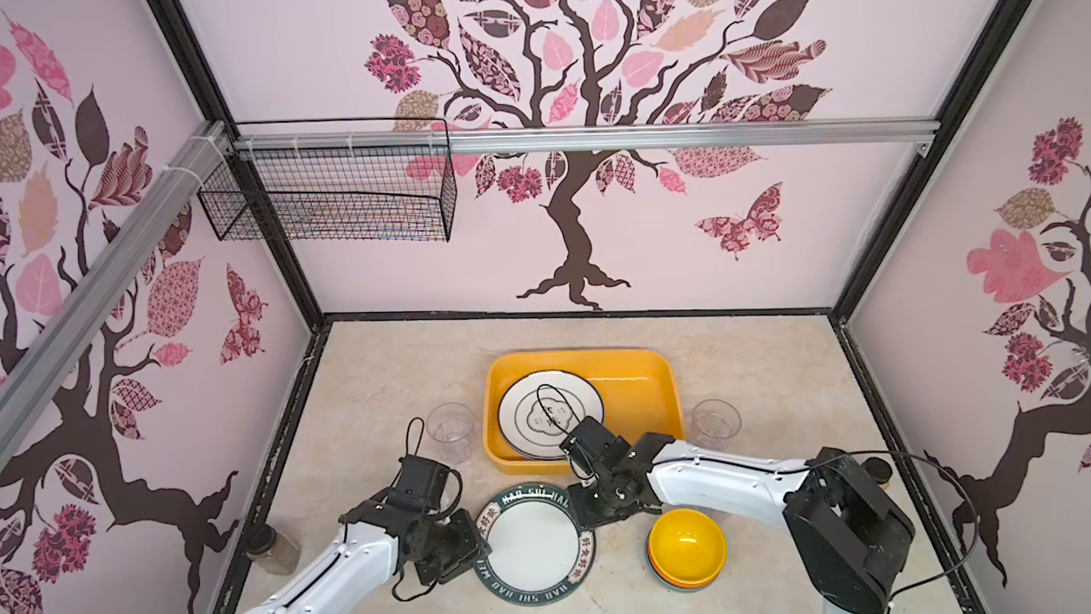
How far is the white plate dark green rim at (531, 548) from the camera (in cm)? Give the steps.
Opposite edges: (500, 494), (562, 602)
Real size ≈ 19.8 cm
Apparent size = sqrt((562 - 500)^2 + (602 - 494)^2) = 125 px
Focal length ≈ 560 px
Depth = focal length * real size / apparent size = 560 * 19.8 / 125 = 88.7 cm
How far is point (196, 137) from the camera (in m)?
0.86
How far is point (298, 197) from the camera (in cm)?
123.0
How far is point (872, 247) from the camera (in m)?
1.12
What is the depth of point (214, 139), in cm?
86.3
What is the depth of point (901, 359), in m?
1.14
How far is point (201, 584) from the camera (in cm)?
88.7
